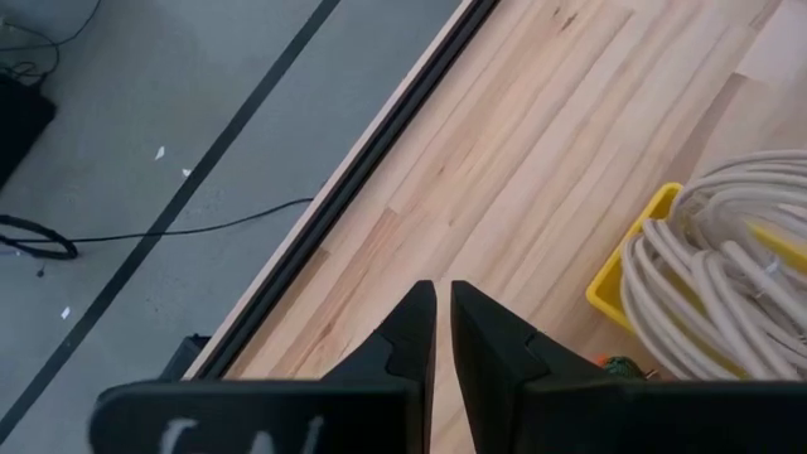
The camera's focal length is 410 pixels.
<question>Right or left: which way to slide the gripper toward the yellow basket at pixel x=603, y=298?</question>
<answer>right</answer>
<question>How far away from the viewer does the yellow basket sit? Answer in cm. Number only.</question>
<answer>33.8</answer>
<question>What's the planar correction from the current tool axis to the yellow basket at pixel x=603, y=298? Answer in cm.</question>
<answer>15.2 to the right, 11.3 down</answer>
